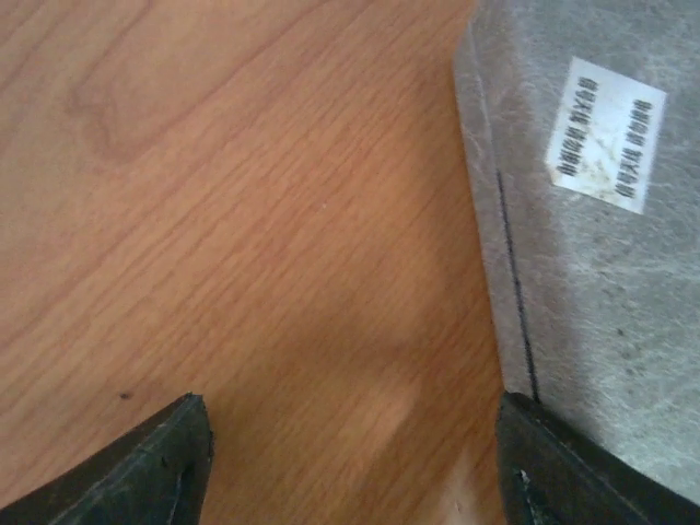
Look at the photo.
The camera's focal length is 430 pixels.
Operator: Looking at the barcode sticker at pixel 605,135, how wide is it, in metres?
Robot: 0.02 m
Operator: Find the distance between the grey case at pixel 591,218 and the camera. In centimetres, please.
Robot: 8 cm
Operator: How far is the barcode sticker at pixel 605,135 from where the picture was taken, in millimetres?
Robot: 80 mm
